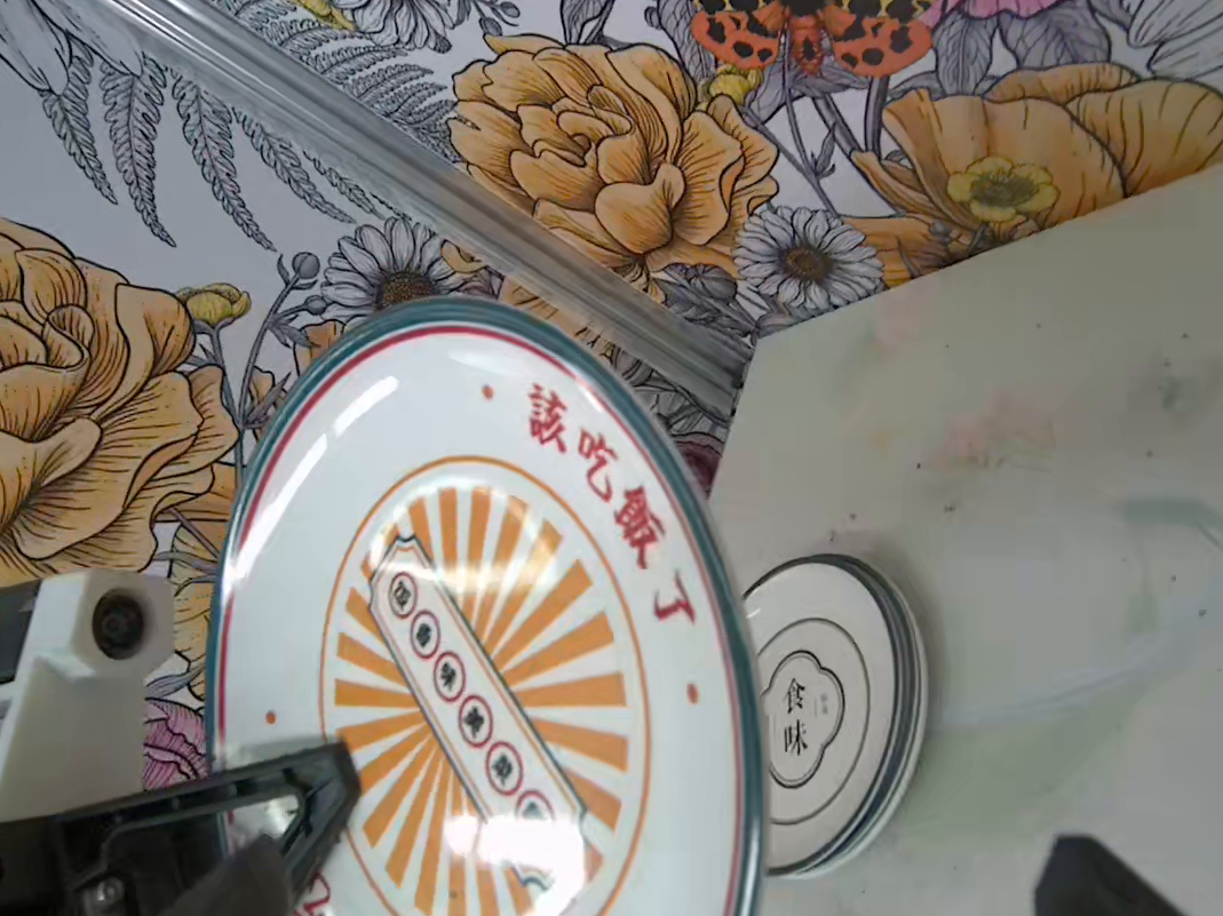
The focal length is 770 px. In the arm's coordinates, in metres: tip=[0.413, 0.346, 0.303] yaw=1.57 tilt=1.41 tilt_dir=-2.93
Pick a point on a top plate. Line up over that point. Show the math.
Top plate: pixel (476, 611)
Going straight down, the gripper lands: below the picture
Error right in the picture ≈ -0.068 m
Error up in the picture ≈ 0.077 m
Picture right, in the arm's axes = (cos(yaw), sin(yaw)) = (cos(1.57), sin(1.57)) = (0.001, 1.000)
Picture up, in the arm's axes = (-sin(yaw), cos(yaw)) = (-1.000, 0.001)
Move = error right × picture right + error up × picture up = -0.068 × (0.001, 1.000) + 0.077 × (-1.000, 0.001) = (-0.077, -0.068) m
Goal = tip + move = (0.413, 0.346) + (-0.077, -0.068) = (0.336, 0.278) m
Length of the move = √((-0.077)² + (-0.068)²) = 0.103 m
Lined up to begin with (within 0.02 m)? 0.103 ≥ 0.02, so no
